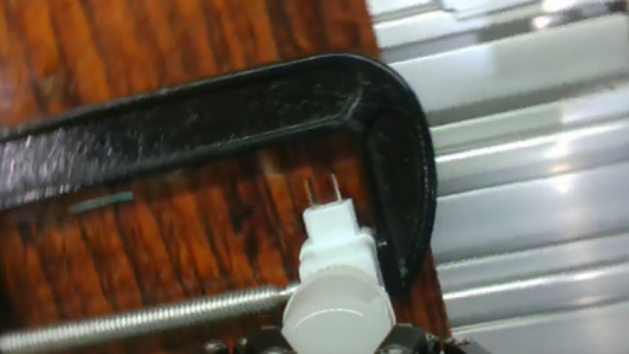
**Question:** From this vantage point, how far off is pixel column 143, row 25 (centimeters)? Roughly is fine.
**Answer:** 35 cm.

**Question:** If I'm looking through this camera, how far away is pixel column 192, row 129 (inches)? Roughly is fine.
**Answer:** 14 in.

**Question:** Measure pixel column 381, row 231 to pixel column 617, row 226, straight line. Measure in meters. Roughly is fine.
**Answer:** 0.14 m.

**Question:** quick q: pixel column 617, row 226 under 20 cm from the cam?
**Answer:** No.

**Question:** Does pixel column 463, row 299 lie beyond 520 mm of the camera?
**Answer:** No.

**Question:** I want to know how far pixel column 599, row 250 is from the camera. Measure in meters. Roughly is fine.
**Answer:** 0.35 m.

